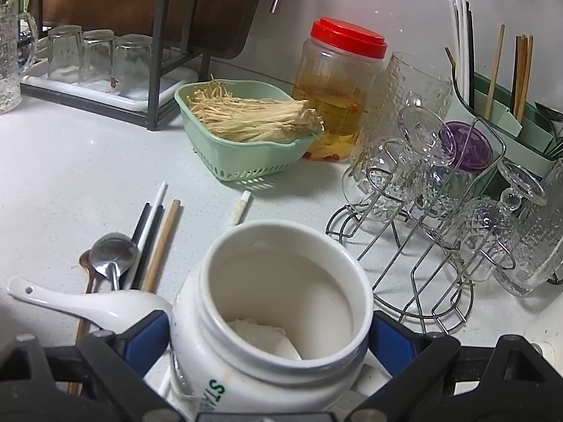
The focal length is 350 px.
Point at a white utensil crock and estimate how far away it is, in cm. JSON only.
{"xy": [277, 273], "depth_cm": 14.6}
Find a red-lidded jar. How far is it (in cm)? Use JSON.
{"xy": [341, 58], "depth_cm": 35.1}
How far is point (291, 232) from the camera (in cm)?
13.6
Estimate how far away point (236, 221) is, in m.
0.315
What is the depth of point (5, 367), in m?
0.061
